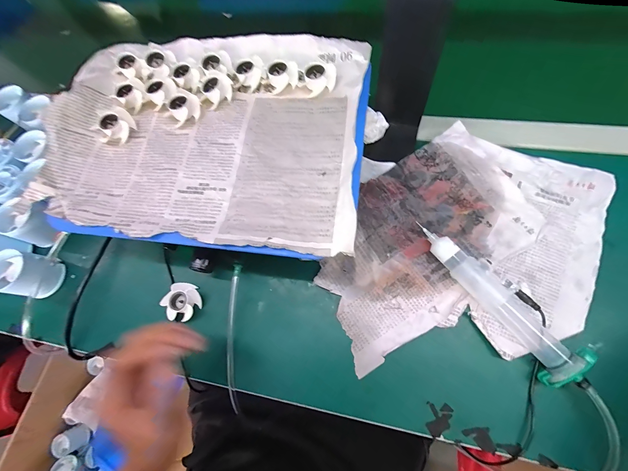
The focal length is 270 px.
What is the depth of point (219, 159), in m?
0.28
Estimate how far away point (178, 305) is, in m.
0.32
